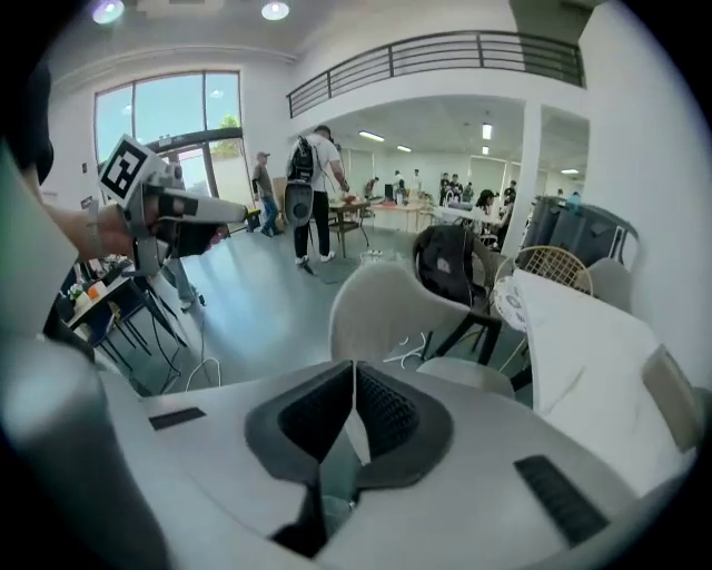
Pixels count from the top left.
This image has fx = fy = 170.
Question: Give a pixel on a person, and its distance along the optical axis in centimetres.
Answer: (320, 209), 178 centimetres

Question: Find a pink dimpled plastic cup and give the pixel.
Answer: The camera can't see the pink dimpled plastic cup from here.

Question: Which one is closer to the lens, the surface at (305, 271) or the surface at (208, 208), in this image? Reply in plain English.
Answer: The surface at (208, 208) is the nearer one.

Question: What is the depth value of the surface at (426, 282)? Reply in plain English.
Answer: Its depth is about 83 centimetres.

